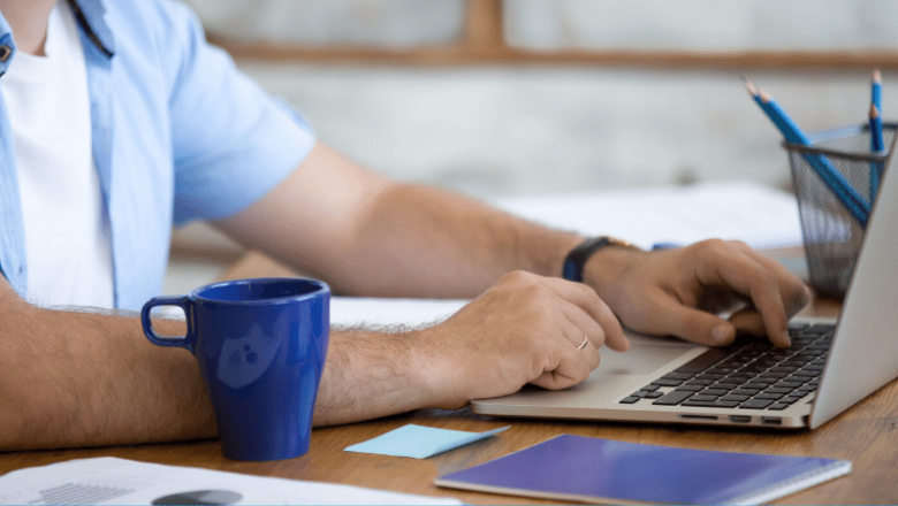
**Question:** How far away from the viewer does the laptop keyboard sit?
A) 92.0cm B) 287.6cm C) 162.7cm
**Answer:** A

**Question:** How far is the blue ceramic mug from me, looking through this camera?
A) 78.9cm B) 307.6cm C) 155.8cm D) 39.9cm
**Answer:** A

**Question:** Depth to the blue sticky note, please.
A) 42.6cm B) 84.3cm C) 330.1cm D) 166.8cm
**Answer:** B

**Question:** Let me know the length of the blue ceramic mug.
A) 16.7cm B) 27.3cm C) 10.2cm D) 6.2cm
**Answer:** C

